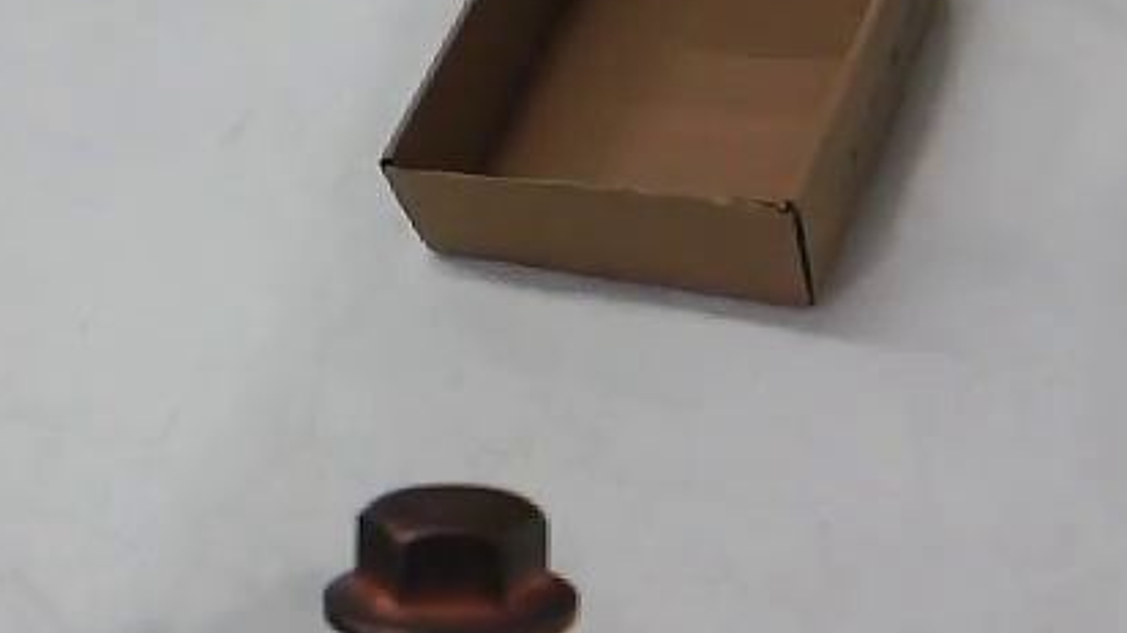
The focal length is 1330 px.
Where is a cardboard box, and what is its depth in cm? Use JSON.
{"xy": [659, 94], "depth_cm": 50.4}
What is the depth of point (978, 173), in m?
0.444
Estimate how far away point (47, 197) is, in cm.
59.8
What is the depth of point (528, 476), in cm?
44.3
